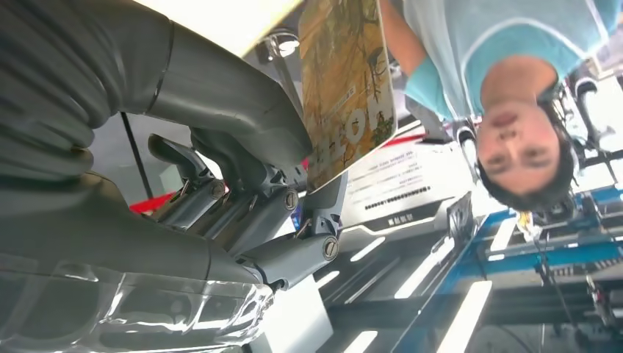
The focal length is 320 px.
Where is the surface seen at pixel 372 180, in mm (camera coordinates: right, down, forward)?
(1379, -8, 7075)

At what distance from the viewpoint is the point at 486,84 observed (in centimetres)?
67.8

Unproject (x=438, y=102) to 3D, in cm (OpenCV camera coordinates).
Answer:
(31.3, -19.2, 77.2)

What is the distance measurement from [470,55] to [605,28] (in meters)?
0.224

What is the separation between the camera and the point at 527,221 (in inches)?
65.31

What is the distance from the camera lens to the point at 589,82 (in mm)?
1507

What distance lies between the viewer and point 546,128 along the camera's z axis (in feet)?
1.952

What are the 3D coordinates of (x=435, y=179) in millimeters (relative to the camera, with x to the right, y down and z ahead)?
(2489, -22, 6294)

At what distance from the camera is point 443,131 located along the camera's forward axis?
121.35 inches

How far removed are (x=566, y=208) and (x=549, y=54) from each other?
1.415 meters

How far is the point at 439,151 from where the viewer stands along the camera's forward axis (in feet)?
20.615

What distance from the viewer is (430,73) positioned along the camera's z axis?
745 millimetres

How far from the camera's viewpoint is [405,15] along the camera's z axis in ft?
2.444

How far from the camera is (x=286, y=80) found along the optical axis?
6.971 ft
